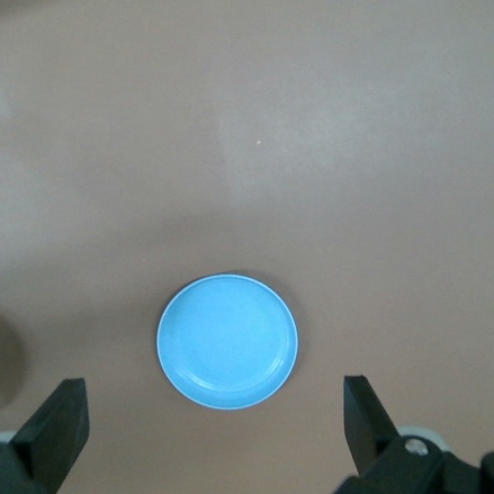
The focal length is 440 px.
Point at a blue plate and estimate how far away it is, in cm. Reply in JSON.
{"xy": [227, 331], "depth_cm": 62.2}
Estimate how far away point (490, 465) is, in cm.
9.6
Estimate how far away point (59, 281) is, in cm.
62.4
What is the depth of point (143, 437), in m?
0.65
